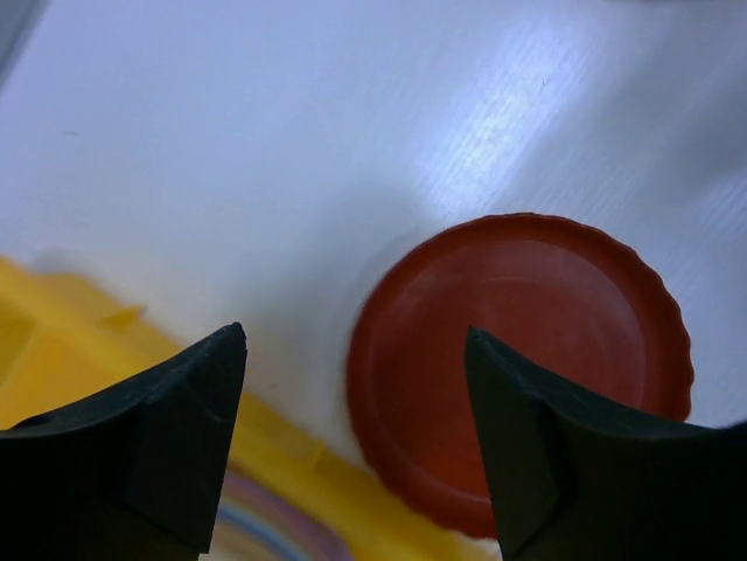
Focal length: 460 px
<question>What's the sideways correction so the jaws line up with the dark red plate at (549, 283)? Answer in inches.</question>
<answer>right by 3.8 in</answer>
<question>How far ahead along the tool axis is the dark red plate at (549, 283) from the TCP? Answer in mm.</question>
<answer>69 mm</answer>
